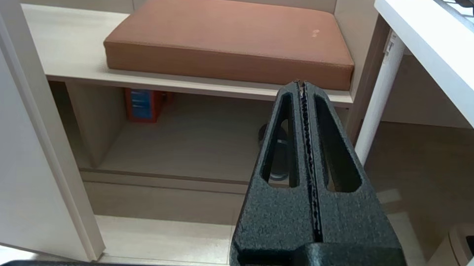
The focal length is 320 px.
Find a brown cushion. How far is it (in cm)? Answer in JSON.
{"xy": [229, 36], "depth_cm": 91.1}
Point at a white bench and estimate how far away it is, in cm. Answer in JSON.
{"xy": [471, 78], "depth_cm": 37.8}
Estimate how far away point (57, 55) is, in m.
0.90
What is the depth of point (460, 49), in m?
0.45
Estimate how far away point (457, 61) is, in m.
0.42
